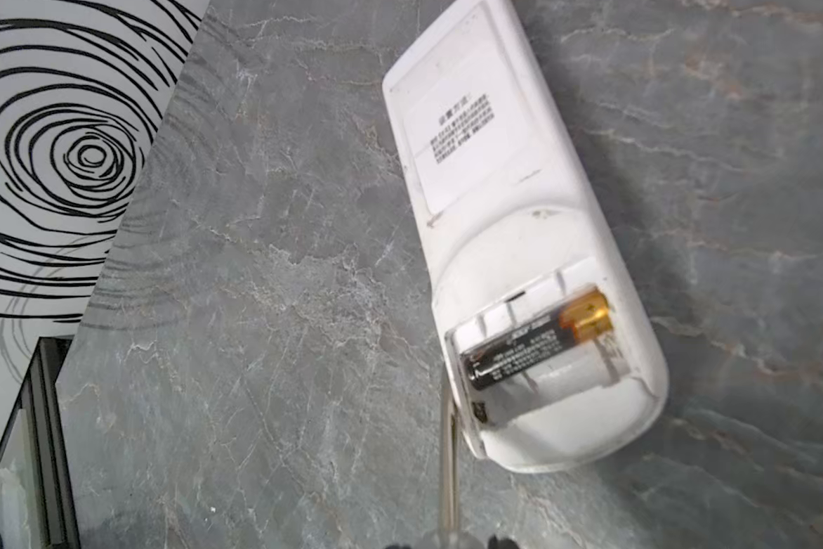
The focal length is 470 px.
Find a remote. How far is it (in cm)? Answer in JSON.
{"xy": [486, 170], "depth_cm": 14.3}
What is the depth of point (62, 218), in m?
0.424
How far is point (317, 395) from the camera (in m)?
0.201
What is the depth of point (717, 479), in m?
0.108
